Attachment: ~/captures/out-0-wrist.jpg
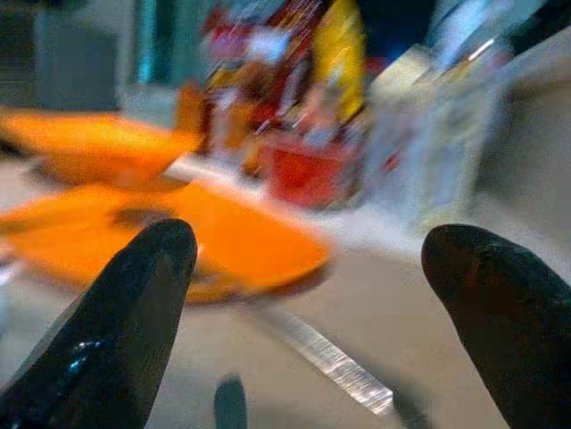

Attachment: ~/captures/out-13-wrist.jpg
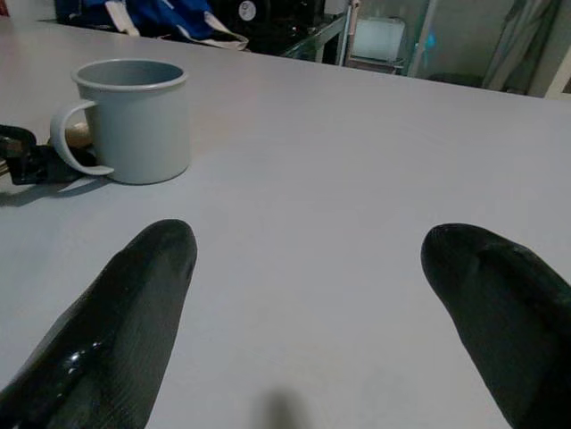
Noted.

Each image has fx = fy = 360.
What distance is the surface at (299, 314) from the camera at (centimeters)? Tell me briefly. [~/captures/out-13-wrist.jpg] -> Around 19.5 centimetres.
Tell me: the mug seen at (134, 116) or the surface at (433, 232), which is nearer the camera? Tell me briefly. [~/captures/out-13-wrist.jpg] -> Looks like the surface at (433, 232).
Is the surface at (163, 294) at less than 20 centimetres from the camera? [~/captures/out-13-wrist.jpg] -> Yes
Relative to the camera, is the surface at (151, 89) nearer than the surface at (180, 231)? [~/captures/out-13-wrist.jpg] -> No
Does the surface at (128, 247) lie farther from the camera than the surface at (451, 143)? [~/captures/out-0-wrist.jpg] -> No
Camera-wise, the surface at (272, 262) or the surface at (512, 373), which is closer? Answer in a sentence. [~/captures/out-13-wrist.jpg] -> The surface at (512, 373) is closer.
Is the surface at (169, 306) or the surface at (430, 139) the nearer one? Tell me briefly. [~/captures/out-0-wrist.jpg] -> Going with the surface at (169, 306).
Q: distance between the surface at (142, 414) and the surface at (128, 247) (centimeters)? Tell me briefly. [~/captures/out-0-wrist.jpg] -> Approximately 3.2 centimetres.
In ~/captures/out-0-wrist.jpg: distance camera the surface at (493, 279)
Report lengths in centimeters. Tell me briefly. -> 7.3 centimetres.
